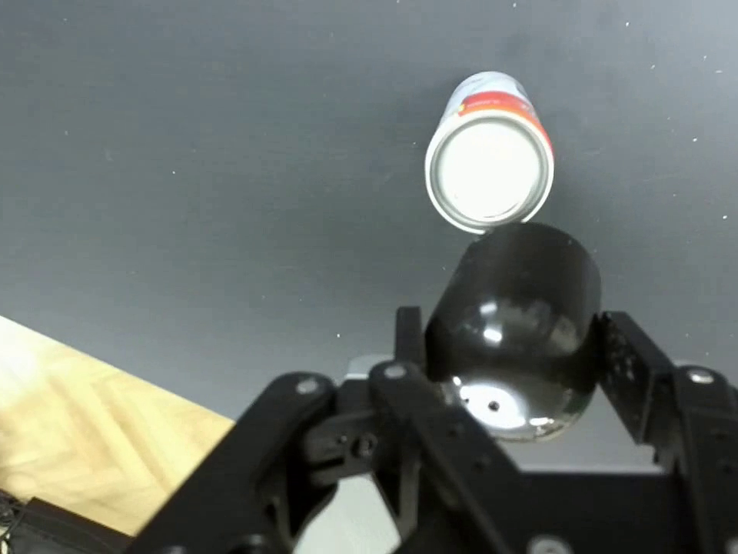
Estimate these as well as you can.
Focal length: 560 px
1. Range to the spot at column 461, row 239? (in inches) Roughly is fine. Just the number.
16
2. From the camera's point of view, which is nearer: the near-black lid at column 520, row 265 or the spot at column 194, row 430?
near-black lid at column 520, row 265
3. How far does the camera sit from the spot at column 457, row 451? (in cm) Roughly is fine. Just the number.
9
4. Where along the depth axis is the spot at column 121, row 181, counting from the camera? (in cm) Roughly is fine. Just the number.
43
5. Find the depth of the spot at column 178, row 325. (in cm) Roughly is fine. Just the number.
47
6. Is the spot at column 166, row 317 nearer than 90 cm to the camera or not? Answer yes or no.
Yes
